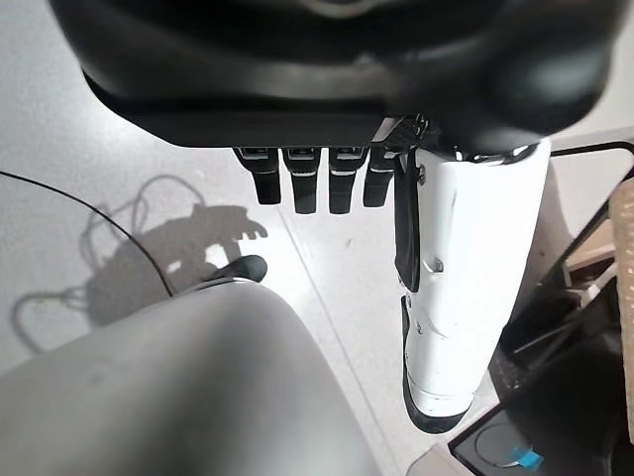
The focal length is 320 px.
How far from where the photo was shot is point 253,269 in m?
0.585

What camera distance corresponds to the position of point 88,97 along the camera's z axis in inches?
20.80

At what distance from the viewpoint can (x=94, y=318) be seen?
20.98 inches
